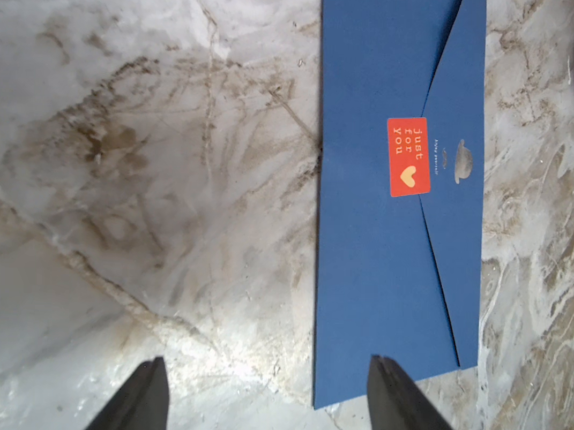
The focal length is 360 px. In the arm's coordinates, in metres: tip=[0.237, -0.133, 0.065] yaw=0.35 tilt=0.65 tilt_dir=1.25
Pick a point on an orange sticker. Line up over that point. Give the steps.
Orange sticker: pixel (409, 132)
Going straight down, the gripper lands at: (211, 309)
Gap right in the image ≈ 0.104 m
Gap up in the image ≈ 0.071 m
Image right, in the arm's axes = (cos(yaw), sin(yaw)) = (cos(0.35), sin(0.35)) = (0.939, 0.343)
Image up, in the arm's axes = (-sin(yaw), cos(yaw)) = (-0.343, 0.939)
Move = gap right · image right + gap up · image up = 0.104 · (0.939, 0.343) + 0.071 · (-0.343, 0.939) = (0.073, 0.102) m
New position = tip + move = (0.237, -0.133) + (0.073, 0.102) = (0.310, -0.031) m
Distance to move = √(0.073² + 0.102²) = 0.125 m
Lined up before the move (within 0.02 m)? 0.125 ≥ 0.02, so no
